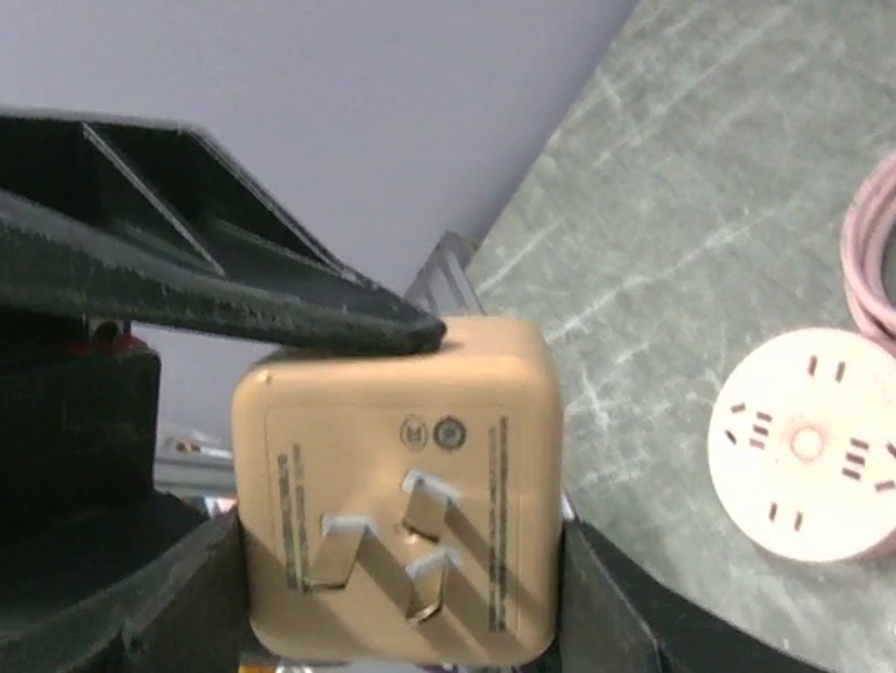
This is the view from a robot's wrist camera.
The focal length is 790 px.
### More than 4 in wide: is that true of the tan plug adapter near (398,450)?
No.

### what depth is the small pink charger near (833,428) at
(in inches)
12.9

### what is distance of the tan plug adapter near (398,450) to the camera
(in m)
0.132

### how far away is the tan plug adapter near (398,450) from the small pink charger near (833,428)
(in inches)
10.3

